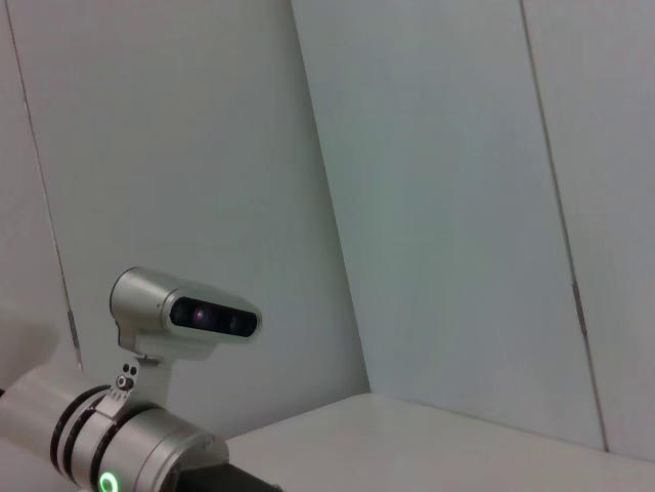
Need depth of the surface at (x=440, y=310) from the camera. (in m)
0.711 m
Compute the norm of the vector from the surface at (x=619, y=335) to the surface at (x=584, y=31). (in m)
0.247 m
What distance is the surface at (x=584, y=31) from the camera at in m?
0.495 m
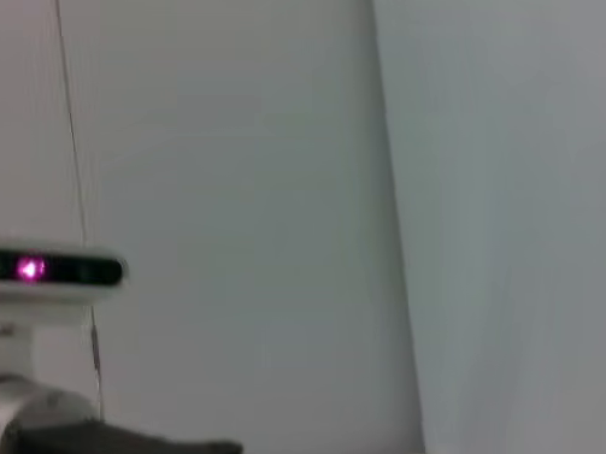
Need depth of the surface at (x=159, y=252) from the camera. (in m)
0.806 m
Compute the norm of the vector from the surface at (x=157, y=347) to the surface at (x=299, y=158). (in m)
0.271 m
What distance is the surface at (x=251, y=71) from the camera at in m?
0.854 m
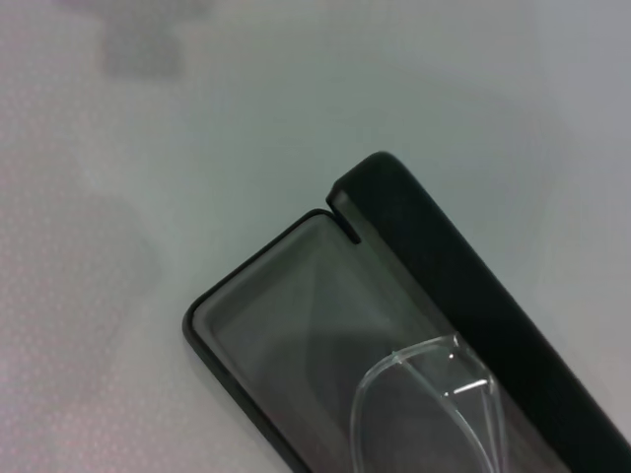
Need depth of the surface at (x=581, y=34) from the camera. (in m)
0.307 m
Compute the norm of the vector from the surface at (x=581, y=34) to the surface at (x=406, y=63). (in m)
0.112 m
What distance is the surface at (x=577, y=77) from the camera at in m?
0.298 m
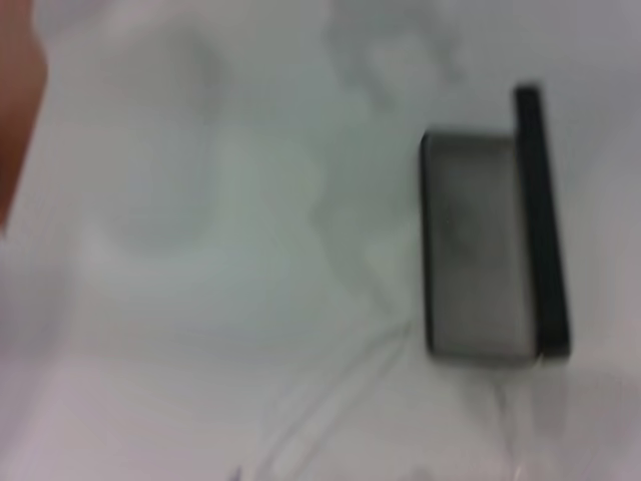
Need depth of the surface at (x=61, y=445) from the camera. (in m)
0.336 m
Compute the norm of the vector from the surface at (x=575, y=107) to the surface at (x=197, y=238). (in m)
0.292 m
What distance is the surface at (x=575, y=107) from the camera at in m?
0.454 m
